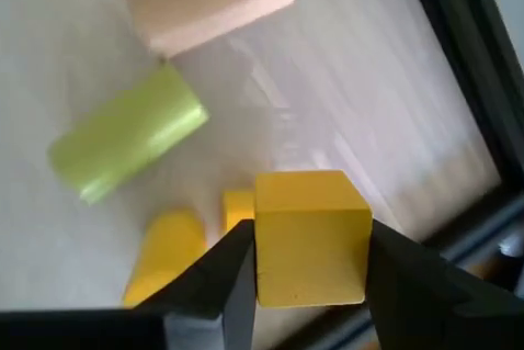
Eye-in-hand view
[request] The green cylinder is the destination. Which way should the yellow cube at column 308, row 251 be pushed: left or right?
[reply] Left.
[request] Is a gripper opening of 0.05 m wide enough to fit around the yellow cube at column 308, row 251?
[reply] Yes.
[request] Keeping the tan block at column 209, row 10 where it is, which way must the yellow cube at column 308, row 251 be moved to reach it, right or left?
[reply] Left.
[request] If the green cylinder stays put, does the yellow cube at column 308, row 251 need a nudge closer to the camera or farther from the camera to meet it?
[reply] Farther.
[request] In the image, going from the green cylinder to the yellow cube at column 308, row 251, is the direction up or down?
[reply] Down.
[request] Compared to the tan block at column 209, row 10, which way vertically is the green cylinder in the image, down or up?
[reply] Down.
